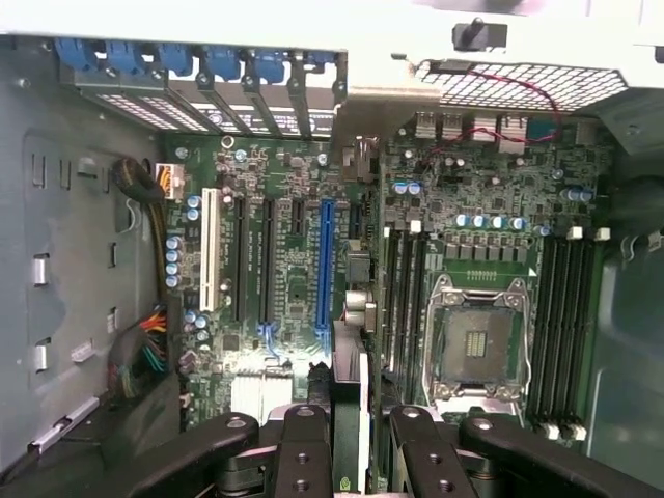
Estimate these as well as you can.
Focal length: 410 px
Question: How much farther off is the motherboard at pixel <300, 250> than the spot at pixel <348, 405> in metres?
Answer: around 0.172 m

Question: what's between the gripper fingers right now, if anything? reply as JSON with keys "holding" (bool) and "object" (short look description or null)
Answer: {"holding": true, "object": "narrow upright dark grey part with a white strip along its side"}

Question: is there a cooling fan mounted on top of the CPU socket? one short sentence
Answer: No, the CPU socket has no fan on it.

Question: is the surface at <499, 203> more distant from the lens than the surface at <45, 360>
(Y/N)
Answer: Y

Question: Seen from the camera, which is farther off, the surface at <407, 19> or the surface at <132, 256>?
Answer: the surface at <132, 256>

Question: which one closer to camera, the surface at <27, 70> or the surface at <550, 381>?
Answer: the surface at <27, 70>

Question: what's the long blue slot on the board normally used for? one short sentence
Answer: It's an expansion slot for plugging in add-in cards such as a graphics card.

